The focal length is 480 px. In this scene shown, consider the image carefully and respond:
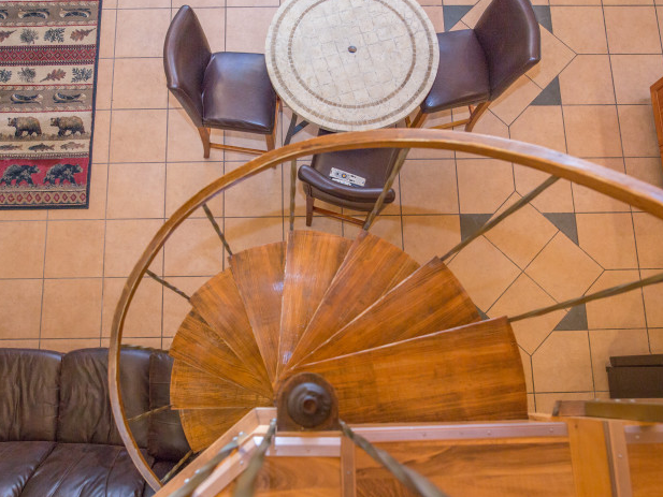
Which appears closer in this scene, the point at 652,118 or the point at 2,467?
the point at 2,467

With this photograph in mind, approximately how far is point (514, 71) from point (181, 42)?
1725 mm

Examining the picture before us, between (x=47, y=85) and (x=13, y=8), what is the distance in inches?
26.3

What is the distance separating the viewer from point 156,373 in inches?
98.3

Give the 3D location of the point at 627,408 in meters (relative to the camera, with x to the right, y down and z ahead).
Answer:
(0.76, 0.42, 1.31)

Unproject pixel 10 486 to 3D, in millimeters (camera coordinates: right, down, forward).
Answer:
(-1591, 1182, 2259)

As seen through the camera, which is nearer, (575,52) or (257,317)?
(257,317)

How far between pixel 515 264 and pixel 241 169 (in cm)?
220

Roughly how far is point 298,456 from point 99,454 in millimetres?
1716

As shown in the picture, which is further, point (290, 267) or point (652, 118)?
point (652, 118)

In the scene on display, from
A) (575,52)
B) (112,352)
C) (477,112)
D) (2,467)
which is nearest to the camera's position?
(112,352)

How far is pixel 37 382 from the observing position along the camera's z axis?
8.35ft

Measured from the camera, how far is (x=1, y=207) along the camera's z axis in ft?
10.1

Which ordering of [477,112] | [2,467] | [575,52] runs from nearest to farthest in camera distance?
[2,467], [477,112], [575,52]

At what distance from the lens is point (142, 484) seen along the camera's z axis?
2.33 metres

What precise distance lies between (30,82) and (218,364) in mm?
2556

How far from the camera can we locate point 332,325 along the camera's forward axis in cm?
194

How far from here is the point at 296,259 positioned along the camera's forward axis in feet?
7.07

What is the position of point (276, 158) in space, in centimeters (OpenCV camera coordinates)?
(-19, -31, 164)

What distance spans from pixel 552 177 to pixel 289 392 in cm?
90

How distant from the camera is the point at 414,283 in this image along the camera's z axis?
1884 millimetres

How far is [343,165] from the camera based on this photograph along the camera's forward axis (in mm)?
2662

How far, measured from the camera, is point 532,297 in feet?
10.4
